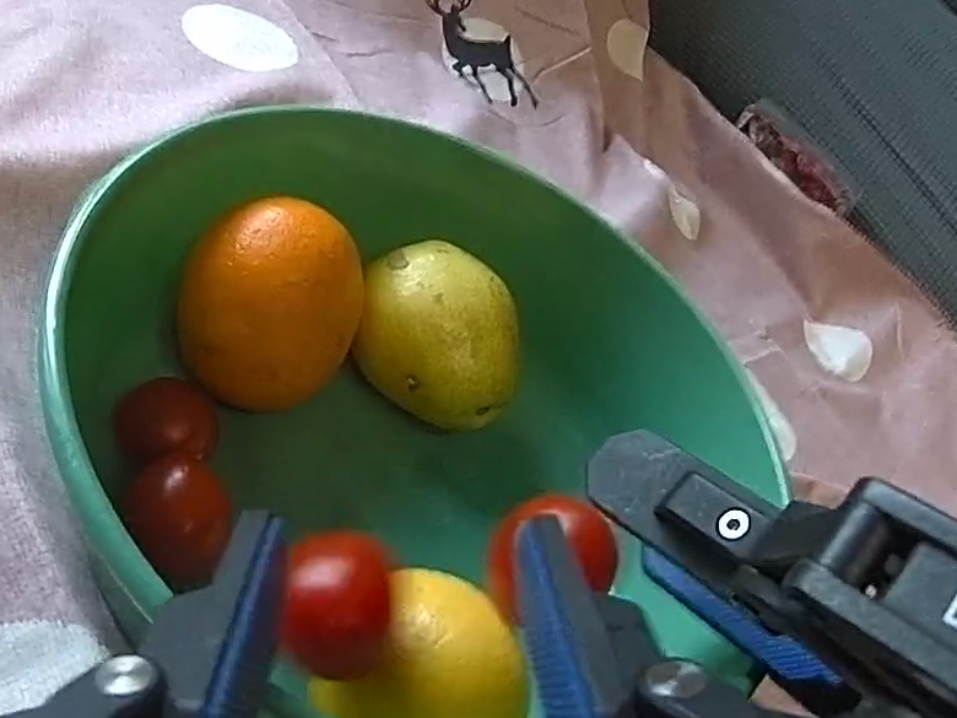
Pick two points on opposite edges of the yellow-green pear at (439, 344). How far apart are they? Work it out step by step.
True span ≈ 5.8 cm
Edge pixels: (426, 424), (455, 246)
Span in pixels = √((455 − 426)² + (424 − 246)²) = 180 px
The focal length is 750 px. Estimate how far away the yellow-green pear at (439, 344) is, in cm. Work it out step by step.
Depth = focal length × true span / span in pixels = 750 × 5.8 / 180 = 24.2 cm
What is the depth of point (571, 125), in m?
0.52
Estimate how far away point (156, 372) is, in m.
0.20
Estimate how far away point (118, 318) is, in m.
0.18
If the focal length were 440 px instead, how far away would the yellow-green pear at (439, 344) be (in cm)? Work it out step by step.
Depth = focal length × true span / span in pixels = 440 × 5.8 / 180 = 14.2 cm
